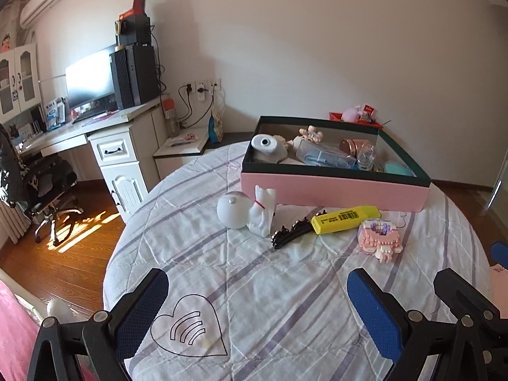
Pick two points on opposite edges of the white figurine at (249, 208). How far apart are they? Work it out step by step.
Physical size ≈ 6.3 cm
Endpoints: (217, 201), (273, 214)
Size in the image = √((273 - 217)² + (214 - 201)²) = 57 px
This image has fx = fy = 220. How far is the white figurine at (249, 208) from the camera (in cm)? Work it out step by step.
Depth = focal length · physical size / size in the image = 220 · 6.3 / 57 = 24.3 cm
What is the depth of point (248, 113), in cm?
136.8
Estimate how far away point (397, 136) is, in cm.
140.8
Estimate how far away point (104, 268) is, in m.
1.015
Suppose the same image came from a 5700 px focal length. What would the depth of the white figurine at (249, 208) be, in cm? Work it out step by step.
Depth = focal length · physical size / size in the image = 5700 · 6.3 / 57 = 630.0 cm
